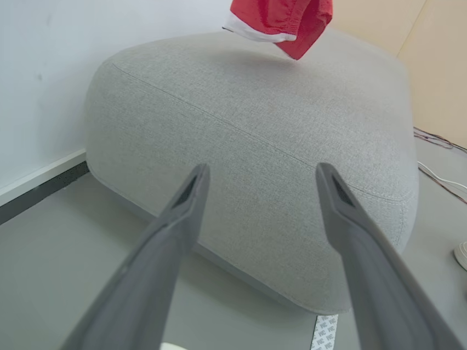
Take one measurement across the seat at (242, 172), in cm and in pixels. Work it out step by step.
Physical size ≈ 55.8 cm
Endpoints: (91, 173), (418, 172)
Size in the image = √((418 - 91)² + (173 - 172)²) = 327 px
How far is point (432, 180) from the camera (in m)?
1.02
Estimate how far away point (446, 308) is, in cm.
59.1
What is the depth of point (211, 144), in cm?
37.0
